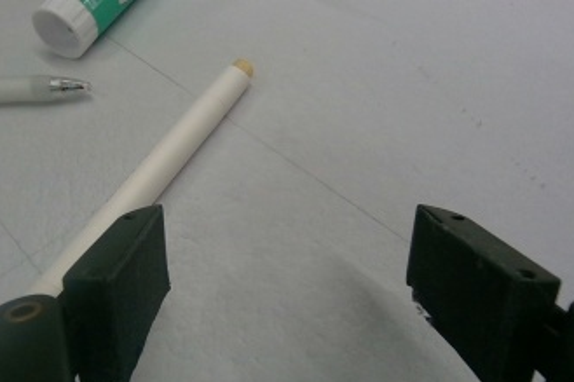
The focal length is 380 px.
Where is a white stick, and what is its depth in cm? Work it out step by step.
Pixel: (166, 157)
Edges: (134, 171), (160, 195)
Span in the image = √((160 − 134)² + (195 − 171)²) = 35 px
True span ≈ 1.2 cm
Depth = focal length × true span ÷ span in the image = 380 × 1.2 ÷ 35 = 13.0 cm
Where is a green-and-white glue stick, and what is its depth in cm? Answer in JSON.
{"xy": [82, 20], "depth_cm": 17.4}
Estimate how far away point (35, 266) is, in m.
0.127
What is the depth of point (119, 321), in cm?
6.6
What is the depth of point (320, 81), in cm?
17.7
